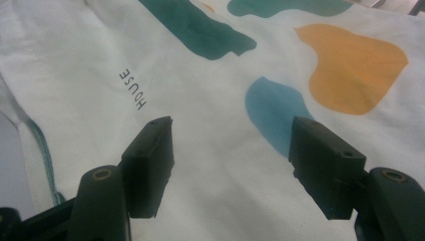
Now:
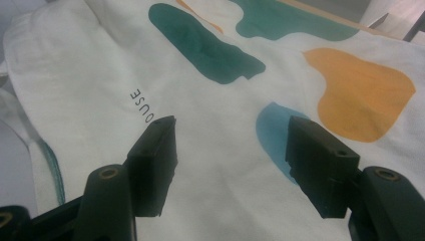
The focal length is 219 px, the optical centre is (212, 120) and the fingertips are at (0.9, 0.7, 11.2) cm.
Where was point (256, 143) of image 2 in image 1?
[245, 117]
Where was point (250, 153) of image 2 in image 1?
[238, 127]
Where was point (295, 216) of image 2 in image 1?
[284, 187]
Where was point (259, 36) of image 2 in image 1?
[251, 14]
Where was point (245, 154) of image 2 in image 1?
[234, 128]
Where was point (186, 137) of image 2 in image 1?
[175, 113]
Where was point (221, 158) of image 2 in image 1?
[209, 132]
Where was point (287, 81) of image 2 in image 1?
[278, 57]
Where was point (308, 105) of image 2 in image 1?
[299, 80]
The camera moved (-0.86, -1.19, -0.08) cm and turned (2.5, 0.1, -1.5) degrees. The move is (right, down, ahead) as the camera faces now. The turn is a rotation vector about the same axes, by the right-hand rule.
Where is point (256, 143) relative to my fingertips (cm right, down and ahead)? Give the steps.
Same point in image 1: (245, 117)
Lens distortion: small
Without the rotation = (245, 117) rotated by (-2.5, -0.1, 1.5) degrees = (245, 127)
Shift in y = 127 - 143 = -16 px
Pixels from centre = 127 - 120 = 7 px
Depth = (focal length · move down - pixels from centre · move ahead) / shift = (219 · (-1.19) - 7 · (-0.08)) / (-16) = (-260.61 - (-0.56)) / (-16) = -260.05 / (-16) = 16.3 cm
Right of the camera = (x - centre x) · depth / focal length = (256 - 212) · 16.3 / 219 = 3.3 cm
Down from the camera = (y - centre y) · depth / focal length = (143 - 120) · 16.3 / 219 = 1.7 cm
From the fingertips = (right, down, depth) - fingertips = (3.3, 1.7, 16.3) - (0.9, 0.7, 11.2) = (2.4, 1.0, 5.1) cm
Would closing now pinch that exact spot? no
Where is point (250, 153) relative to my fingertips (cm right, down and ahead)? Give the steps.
Same point in image 1: (238, 127)
Lens distortion: small
Without the rotation = (238, 127) rotated by (-2.5, -0.1, 1.5) degrees = (237, 137)
Shift in y = 137 - 153 = -16 px
Pixels from centre = 137 - 120 = 17 px
Depth = (focal length · move down - pixels from centre · move ahead) / shift = (219 · (-1.19) - 17 · (-0.08)) / (-16) = (-260.61 - (-1.36)) / (-16) = -259.25 / (-16) = 16.2 cm
Right of the camera = (x - centre x) · depth / focal length = (250 - 212) · 16.2 / 219 = 2.8 cm
Down from the camera = (y - centre y) · depth / focal length = (153 - 120) · 16.2 / 219 = 2.4 cm
From the fingertips = (right, down, depth) - fingertips = (2.8, 2.4, 16.2) - (0.9, 0.7, 11.2) = (1.9, 1.7, 5.0) cm
Would closing now pinch that exact spot? no
